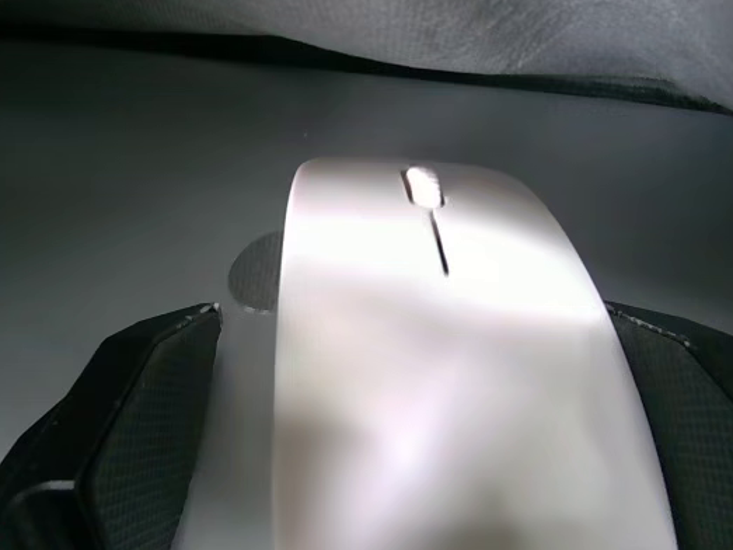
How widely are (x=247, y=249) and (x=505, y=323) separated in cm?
6.4

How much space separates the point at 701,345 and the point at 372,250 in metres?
0.051

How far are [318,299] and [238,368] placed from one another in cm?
2.8

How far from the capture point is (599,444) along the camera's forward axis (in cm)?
7.8

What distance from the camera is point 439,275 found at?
92 millimetres

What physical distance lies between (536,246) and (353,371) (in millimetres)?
45

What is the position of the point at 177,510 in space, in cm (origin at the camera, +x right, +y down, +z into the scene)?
(-2.7, 3.4, 7.9)

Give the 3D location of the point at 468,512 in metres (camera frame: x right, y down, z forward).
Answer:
(0.013, 0.030, 0.070)

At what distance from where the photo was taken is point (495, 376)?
3.22 inches

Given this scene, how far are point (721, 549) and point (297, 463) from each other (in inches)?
2.12

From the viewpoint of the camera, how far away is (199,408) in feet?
0.291

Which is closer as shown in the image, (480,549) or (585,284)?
(480,549)

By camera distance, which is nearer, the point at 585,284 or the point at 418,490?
the point at 418,490

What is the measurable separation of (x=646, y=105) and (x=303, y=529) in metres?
0.164

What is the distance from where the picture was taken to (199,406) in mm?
89

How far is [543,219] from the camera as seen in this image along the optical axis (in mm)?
112

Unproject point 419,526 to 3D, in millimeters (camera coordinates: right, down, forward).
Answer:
(7, 31, 68)

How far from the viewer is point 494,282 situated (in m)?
0.093

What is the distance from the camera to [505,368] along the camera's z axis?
3.27 inches

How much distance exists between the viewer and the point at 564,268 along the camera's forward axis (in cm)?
10.0
